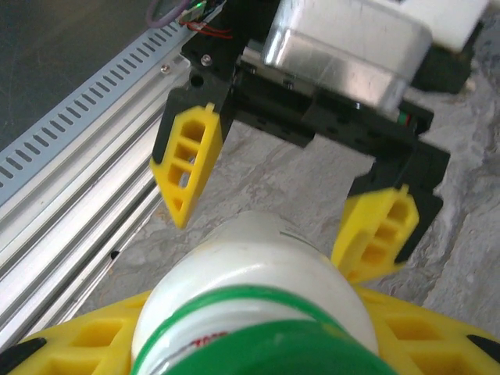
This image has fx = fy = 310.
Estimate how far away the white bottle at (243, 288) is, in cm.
6.7
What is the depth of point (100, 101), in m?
0.334
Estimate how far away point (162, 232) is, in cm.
30.7
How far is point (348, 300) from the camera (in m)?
0.062
